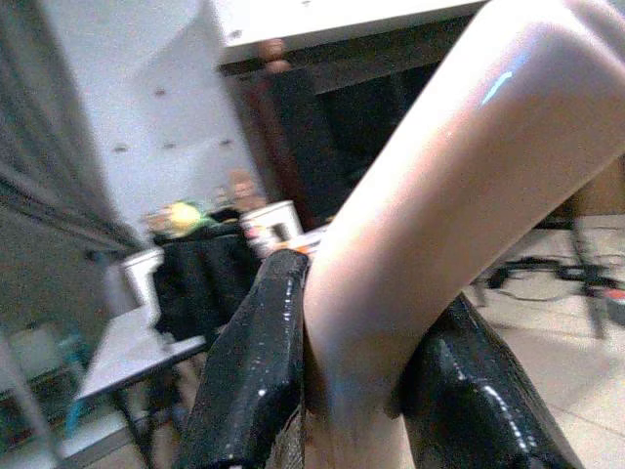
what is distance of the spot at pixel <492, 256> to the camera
Close to 6.0cm.
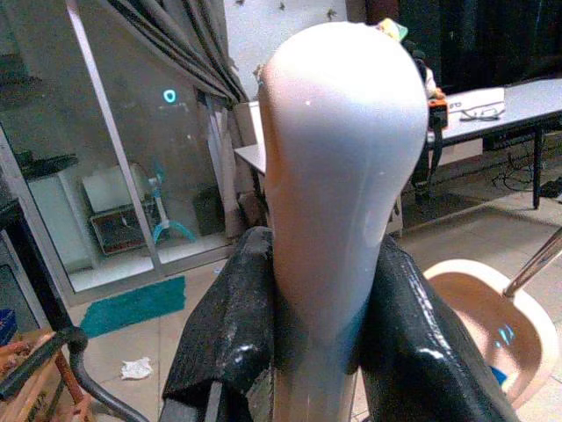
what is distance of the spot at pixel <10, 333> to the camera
Close to 94.6cm.
